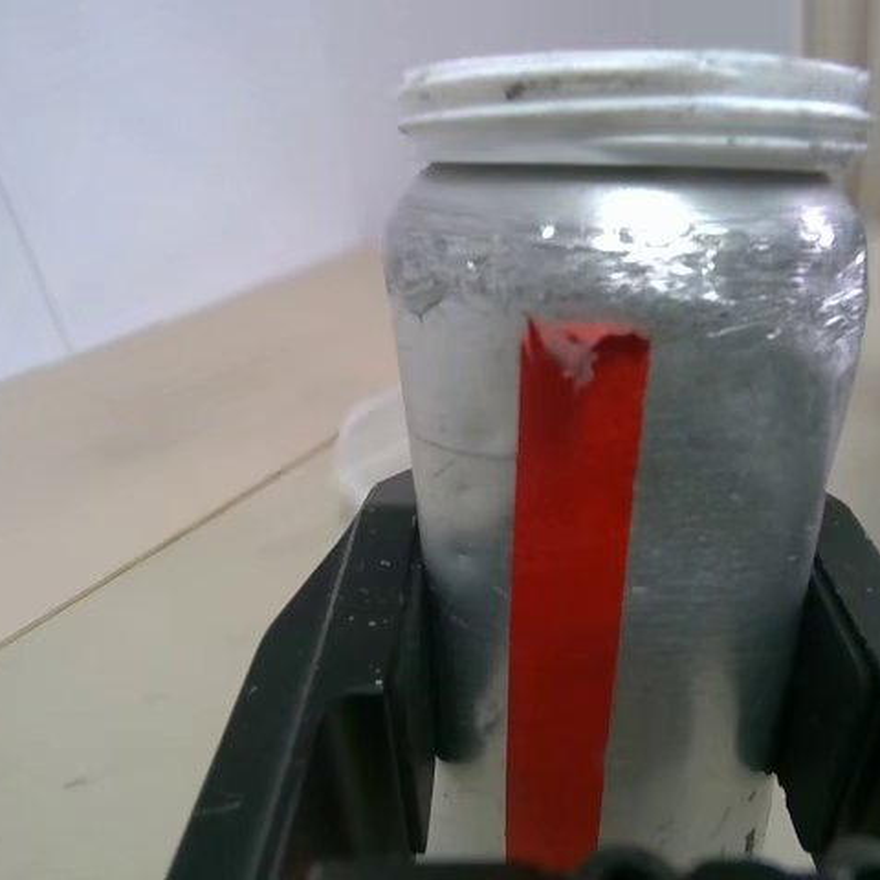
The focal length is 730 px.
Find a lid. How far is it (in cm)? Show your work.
Pixel: (554, 109)
Edge pixels: (400, 102), (865, 113)
Span in the image = sqrt((865 - 400)^2 + (113 - 102)^2) = 465 px
True span ≈ 3.8 cm
Distance = focal length * true span / span in the image = 730 * 3.8 / 465 = 6.0 cm
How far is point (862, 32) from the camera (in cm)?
84.1
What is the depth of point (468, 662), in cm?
6.9
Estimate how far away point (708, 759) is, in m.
0.069
